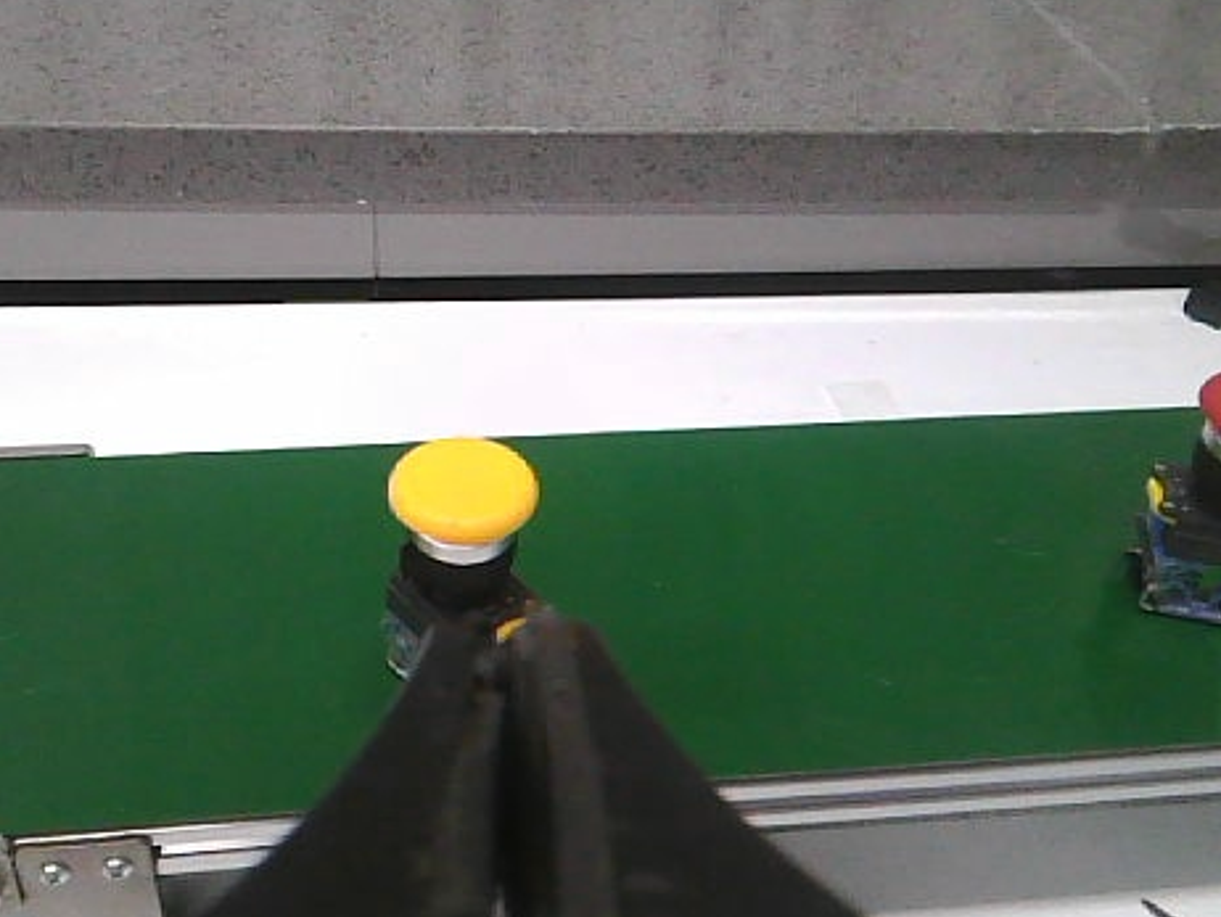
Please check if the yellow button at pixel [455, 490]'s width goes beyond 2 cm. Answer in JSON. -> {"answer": true}
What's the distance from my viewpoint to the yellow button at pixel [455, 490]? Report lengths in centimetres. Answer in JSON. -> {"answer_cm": 34.0}
